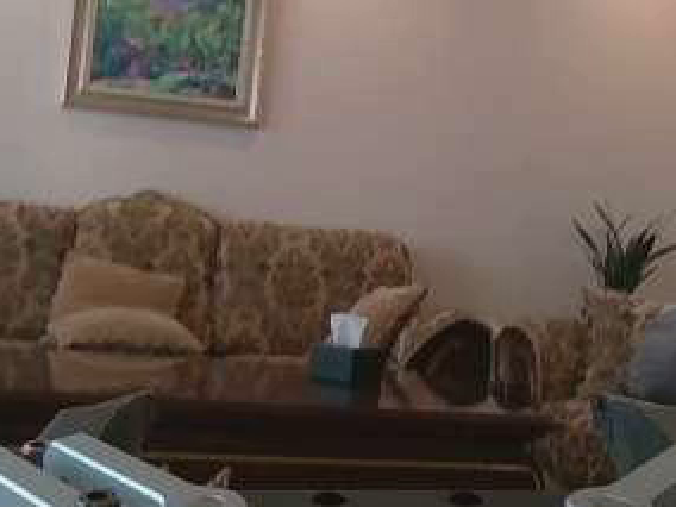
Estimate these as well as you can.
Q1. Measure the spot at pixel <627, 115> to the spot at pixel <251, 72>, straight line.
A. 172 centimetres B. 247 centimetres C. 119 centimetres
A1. A

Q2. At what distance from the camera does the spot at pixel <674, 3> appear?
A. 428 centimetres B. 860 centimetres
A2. A

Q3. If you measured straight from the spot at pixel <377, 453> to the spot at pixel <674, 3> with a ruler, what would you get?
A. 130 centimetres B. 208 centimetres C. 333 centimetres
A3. C

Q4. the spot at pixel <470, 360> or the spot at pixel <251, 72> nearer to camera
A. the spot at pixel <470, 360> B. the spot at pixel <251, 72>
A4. A

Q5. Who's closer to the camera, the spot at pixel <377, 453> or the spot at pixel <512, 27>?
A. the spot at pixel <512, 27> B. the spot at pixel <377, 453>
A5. B

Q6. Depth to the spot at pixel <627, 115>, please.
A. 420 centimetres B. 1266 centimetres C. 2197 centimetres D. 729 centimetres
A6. A

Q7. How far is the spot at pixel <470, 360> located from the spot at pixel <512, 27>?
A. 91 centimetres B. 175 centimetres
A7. B

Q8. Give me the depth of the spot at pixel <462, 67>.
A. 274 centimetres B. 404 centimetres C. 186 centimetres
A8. B

